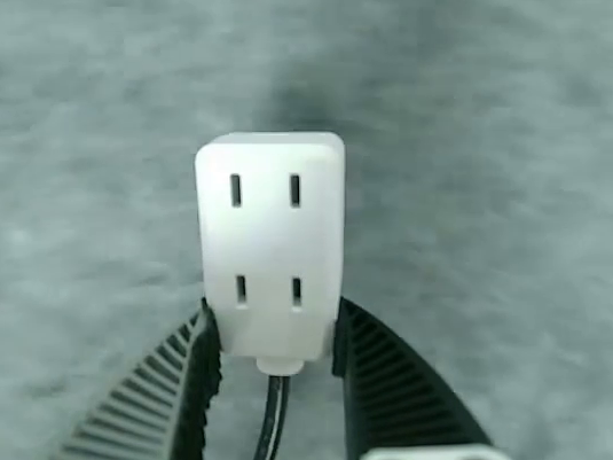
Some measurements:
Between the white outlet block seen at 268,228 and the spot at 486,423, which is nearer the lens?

the white outlet block seen at 268,228

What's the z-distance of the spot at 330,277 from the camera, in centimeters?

11.2 centimeters

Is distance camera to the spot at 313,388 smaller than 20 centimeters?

yes

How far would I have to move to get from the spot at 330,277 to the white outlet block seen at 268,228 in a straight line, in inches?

0.7 inches

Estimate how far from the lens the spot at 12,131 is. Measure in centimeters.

13.3 centimeters

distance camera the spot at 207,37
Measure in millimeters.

135 millimeters

